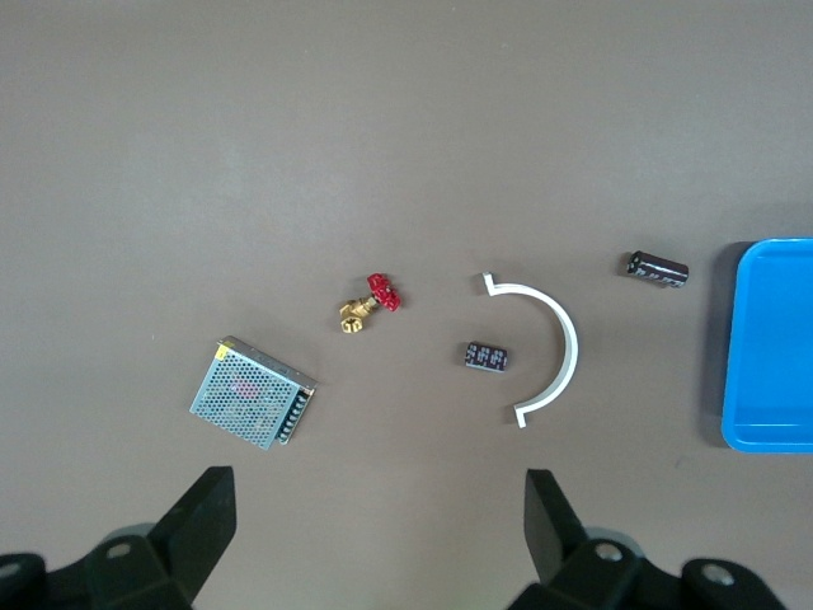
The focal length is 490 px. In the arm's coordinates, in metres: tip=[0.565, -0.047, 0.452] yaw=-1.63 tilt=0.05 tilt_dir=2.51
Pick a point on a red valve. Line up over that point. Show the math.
Red valve: at (382, 289)
Where the gripper would land: (412, 312)
Offset right in the picture ~ -0.034 m
Offset up in the picture ~ 0.033 m
Picture right, in the arm's axes = (cos(yaw), sin(yaw)) = (cos(-1.63), sin(-1.63)) = (-0.059, -0.998)
Picture up, in the arm's axes = (-sin(yaw), cos(yaw)) = (0.998, -0.059)
Move = offset right * picture right + offset up * picture up = -0.034 * (-0.059, -0.998) + 0.033 * (0.998, -0.059) = (0.035, 0.032) m
New position = tip + move = (0.565, -0.047) + (0.035, 0.032) = (0.600, -0.015) m
Distance to move = sqrt(0.035**2 + 0.032**2) = 0.047 m
Lined up before the move (within 0.02 m)? 0.047 >= 0.02, so no
